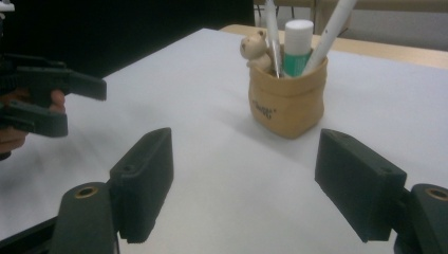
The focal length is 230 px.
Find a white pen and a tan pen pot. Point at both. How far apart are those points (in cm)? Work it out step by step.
White pen: pixel (318, 59), depth ~ 21.4 cm
Tan pen pot: pixel (285, 98), depth ~ 21.9 cm
Difference in the image plane ~ 4.6 cm
Depth difference = 21.9 - 21.4 = 0.5 cm
Straight-line distance = sqrt(difference in the image plane**2 + depth difference**2) = sqrt(4.6**2 + 0.5**2) = 4.6 cm
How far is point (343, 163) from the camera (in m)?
0.082
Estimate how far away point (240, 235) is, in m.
0.185
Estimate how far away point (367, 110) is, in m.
0.266
